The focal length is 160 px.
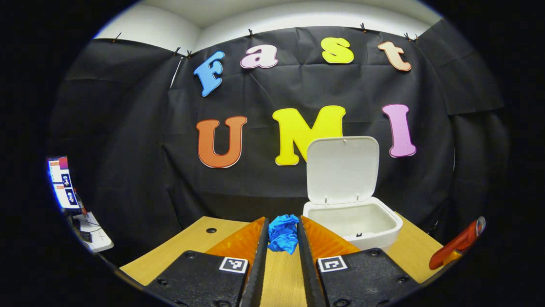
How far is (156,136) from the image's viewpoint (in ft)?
2.474

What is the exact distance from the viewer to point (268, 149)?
714mm

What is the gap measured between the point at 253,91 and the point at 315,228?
30.17 inches

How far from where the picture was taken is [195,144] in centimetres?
77.2

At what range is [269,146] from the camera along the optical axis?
0.713m

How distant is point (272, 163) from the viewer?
0.707m

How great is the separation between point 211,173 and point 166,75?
0.827m

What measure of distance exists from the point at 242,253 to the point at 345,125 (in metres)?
0.708

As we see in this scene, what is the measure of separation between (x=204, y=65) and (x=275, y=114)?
0.606 metres

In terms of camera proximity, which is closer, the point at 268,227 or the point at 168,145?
the point at 268,227

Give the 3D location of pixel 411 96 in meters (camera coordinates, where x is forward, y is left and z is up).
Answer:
(0.523, -0.724, 0.353)

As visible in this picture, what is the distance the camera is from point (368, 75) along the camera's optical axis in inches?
24.27

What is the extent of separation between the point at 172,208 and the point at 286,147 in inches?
33.20

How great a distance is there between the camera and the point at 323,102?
66.7cm

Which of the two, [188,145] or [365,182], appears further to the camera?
[188,145]

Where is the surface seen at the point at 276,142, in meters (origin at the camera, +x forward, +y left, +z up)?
(0.709, -0.020, 0.059)

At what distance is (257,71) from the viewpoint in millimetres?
719

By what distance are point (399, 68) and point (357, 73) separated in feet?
0.976

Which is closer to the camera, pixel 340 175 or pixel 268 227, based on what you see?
pixel 268 227

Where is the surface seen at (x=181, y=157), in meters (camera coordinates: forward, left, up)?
(0.775, 0.513, -0.025)

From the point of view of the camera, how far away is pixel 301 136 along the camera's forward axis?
2.229 ft

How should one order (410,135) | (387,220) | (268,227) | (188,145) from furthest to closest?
(188,145)
(410,135)
(387,220)
(268,227)

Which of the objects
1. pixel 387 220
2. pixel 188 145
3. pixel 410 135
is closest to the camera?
pixel 387 220
